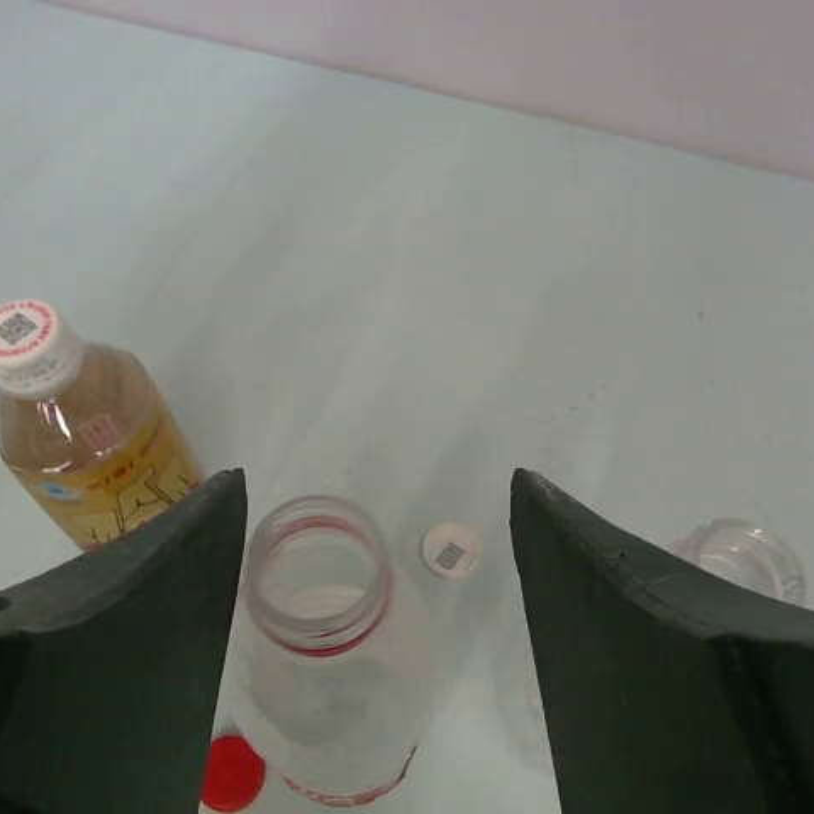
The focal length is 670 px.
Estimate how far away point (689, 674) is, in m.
0.064
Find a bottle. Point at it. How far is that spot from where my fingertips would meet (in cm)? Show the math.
Where the fingertips would meet: at (376, 486), depth ≈ 14.9 cm
Bottle: at (90, 440), depth ≈ 24.5 cm
Forward = object depth - fingertip depth = 24.5 - 14.9 = 9.6 cm
Right of the fingertips ≈ -10.7 cm
Down from the fingertips ≈ -0.6 cm
Distance = √(forward² + right² + down²) = √(9.6² + (-10.7)² + (-0.6)²) = 14.4 cm
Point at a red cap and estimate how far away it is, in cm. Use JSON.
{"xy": [233, 779], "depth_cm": 30.3}
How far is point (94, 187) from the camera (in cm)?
55.0
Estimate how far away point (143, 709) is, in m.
0.087
